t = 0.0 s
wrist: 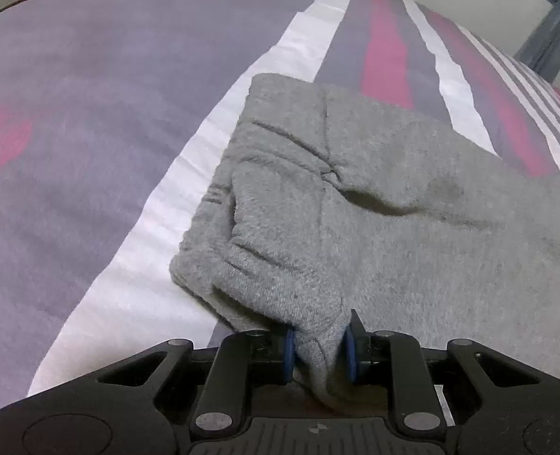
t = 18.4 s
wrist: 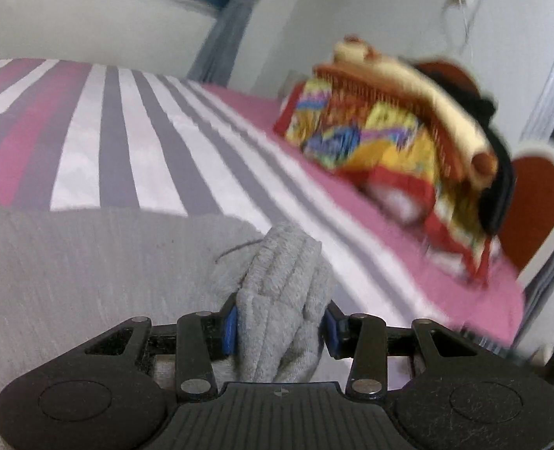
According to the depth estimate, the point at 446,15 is 90.6 centimetres from the camera.
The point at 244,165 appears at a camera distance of 48.8 centimetres.
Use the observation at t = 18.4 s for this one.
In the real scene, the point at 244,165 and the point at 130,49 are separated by 154.2 centimetres, point to point.
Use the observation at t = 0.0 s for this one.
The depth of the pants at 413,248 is 16.7 centimetres.
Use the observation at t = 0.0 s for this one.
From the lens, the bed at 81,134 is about 17.6 centimetres away.
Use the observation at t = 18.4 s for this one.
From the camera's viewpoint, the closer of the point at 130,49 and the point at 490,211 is the point at 490,211.
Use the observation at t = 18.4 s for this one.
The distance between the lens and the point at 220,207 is 35.1 centimetres.
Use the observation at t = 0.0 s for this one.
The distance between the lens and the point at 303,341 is 11.6 centimetres.
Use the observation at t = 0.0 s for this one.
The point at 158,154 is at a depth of 18.3 centimetres.
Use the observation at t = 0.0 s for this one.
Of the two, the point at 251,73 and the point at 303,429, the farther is the point at 251,73.
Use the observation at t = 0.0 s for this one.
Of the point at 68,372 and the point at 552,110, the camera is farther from the point at 552,110.
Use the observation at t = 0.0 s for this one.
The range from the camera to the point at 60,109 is 18.4 centimetres.
